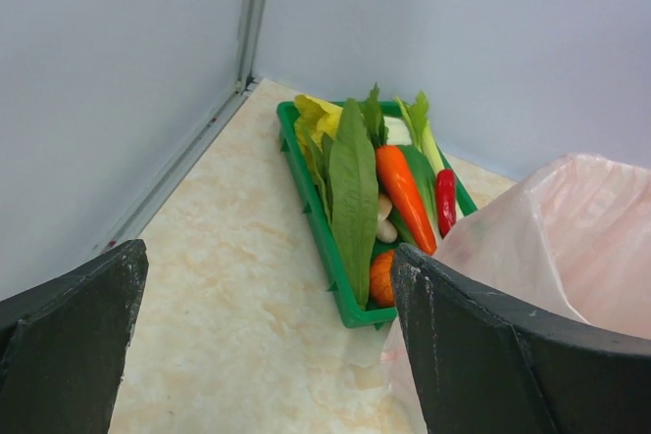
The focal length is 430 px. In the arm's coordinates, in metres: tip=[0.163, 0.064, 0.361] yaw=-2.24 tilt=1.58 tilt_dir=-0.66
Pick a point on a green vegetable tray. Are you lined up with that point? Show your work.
Green vegetable tray: pixel (357, 316)
Going straight down, the gripper lands: below the image
Offset right in the image: about 0.155 m
Offset up in the image: about 0.122 m
Image right, in the arm's axes = (cos(yaw), sin(yaw)) = (cos(-2.24), sin(-2.24)) = (-0.620, -0.784)
Image up, in the arm's axes = (-sin(yaw), cos(yaw)) = (0.784, -0.620)
Move = offset right * image right + offset up * image up = 0.155 * (-0.620, -0.784) + 0.122 * (0.784, -0.620) = (0.000, -0.197) m
Goal = tip + move = (0.163, 0.064) + (0.000, -0.197) = (0.163, -0.133) m
Length of the move = sqrt(0.000^2 + (-0.197)^2) = 0.197 m
Lined up (within 0.02 m)? 0.197 >= 0.02, so no
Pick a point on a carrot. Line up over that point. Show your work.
Carrot: pixel (397, 183)
Going straight down, the gripper lands: below the image
Offset right in the image: about 0.221 m
Offset up in the image: about 0.297 m
Image right, in the arm's axes = (cos(yaw), sin(yaw)) = (cos(-2.24), sin(-2.24)) = (-0.620, -0.784)
Image up, in the arm's axes = (-sin(yaw), cos(yaw)) = (0.784, -0.620)
Move = offset right * image right + offset up * image up = 0.221 * (-0.620, -0.784) + 0.297 * (0.784, -0.620) = (0.096, -0.357) m
Goal = tip + move = (0.163, 0.064) + (0.096, -0.357) = (0.259, -0.293) m
Length of the move = sqrt(0.096^2 + (-0.357)^2) = 0.370 m
Lined up already (within 0.02 m)? 0.370 >= 0.02, so no
